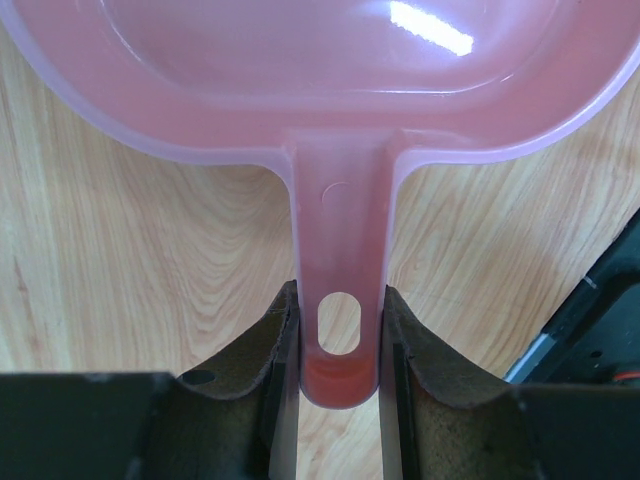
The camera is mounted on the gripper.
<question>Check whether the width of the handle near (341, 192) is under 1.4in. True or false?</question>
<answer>True</answer>
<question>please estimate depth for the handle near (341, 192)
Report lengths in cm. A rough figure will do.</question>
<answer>Around 11cm</answer>
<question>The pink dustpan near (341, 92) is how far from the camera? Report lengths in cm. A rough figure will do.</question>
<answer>Around 12cm</answer>
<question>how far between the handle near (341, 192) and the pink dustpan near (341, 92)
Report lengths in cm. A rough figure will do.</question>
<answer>Around 3cm</answer>
